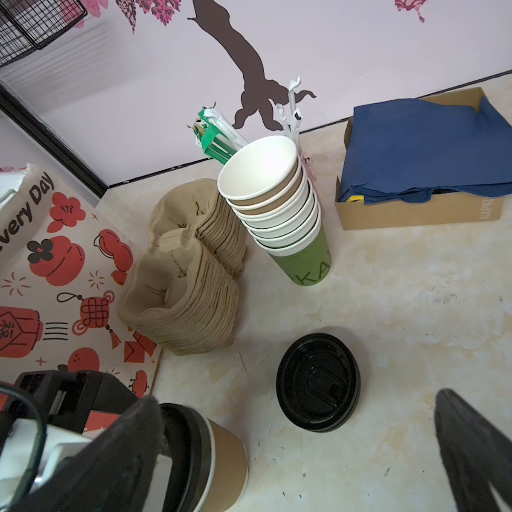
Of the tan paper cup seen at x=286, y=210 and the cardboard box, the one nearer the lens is the tan paper cup.
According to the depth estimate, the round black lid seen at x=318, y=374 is 0.32 metres from the camera.
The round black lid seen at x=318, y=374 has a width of 0.09 metres.
